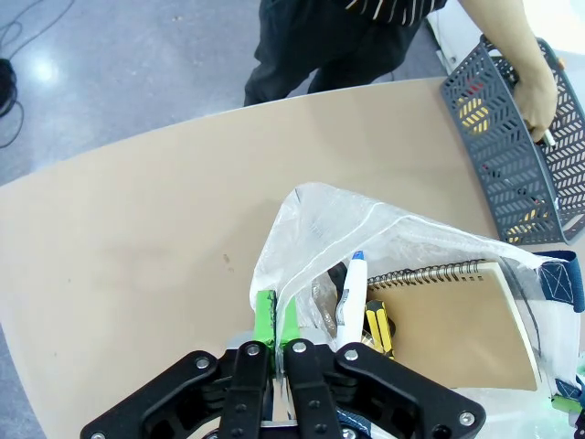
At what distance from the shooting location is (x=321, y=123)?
1.328 feet

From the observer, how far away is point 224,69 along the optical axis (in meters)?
1.349

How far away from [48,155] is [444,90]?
4.886 ft

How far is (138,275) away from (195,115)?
110.7 cm

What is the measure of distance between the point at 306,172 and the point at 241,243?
0.374ft

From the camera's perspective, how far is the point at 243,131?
385 millimetres

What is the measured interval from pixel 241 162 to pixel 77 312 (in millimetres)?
264

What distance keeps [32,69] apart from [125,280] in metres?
1.670

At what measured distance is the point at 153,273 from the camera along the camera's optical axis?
343mm

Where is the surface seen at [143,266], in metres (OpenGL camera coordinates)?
(-0.166, -0.047, -0.342)

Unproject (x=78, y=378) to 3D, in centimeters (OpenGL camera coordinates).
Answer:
(-25.3, -18.2, -30.4)

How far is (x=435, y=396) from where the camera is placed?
79mm

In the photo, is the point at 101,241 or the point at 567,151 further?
the point at 567,151

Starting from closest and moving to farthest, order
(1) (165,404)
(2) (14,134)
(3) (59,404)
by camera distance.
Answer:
(1) (165,404) < (3) (59,404) < (2) (14,134)

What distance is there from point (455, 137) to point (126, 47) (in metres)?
1.516

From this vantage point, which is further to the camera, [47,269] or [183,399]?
[47,269]

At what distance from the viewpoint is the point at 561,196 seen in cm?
43.5

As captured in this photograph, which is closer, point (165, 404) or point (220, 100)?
point (165, 404)

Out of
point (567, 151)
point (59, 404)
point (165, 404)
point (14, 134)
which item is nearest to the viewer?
point (165, 404)

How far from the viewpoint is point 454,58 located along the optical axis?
1489mm

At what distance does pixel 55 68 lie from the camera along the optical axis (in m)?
1.211

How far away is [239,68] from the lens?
53.61 inches

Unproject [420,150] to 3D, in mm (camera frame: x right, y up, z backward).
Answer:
(176, 101, -427)
